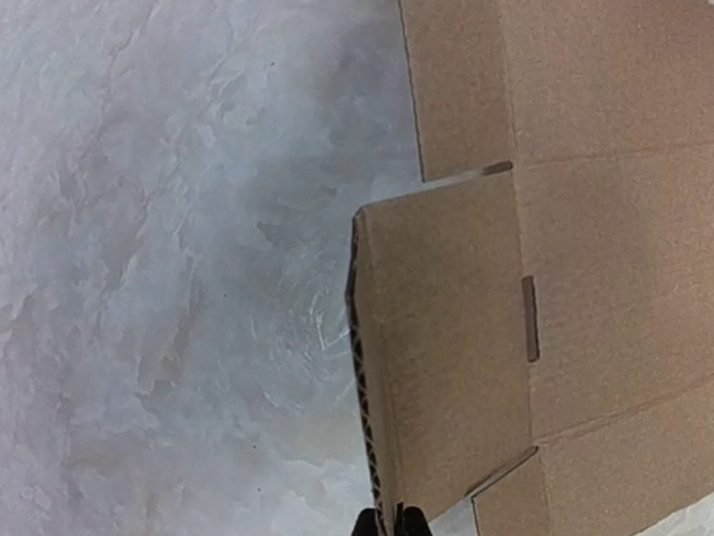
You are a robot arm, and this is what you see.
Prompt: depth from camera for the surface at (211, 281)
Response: About 0.238 m from the camera.

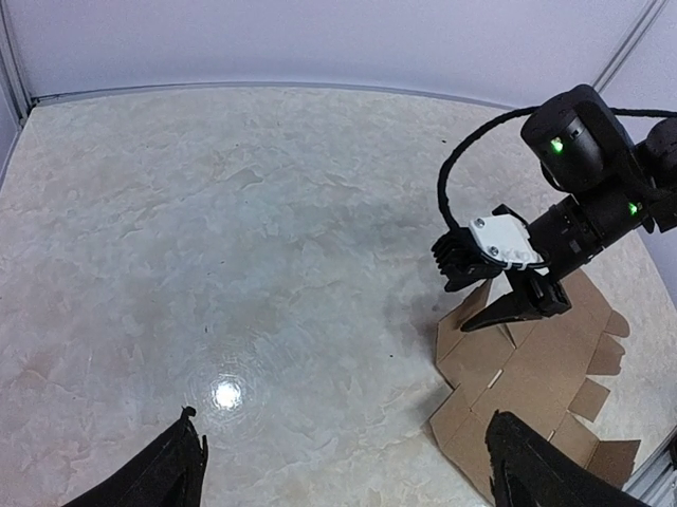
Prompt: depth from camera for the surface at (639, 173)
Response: About 0.208 m from the camera.

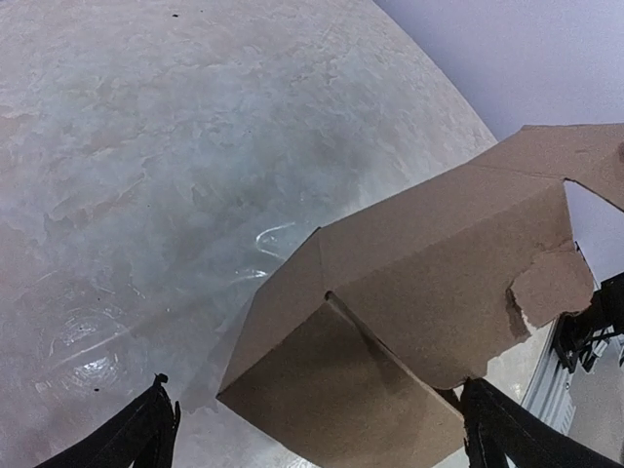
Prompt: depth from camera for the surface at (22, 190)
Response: About 0.177 m from the camera.

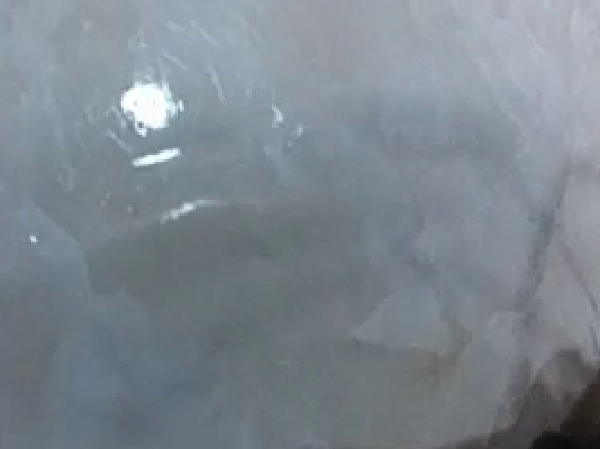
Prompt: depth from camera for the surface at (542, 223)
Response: About 0.195 m from the camera.

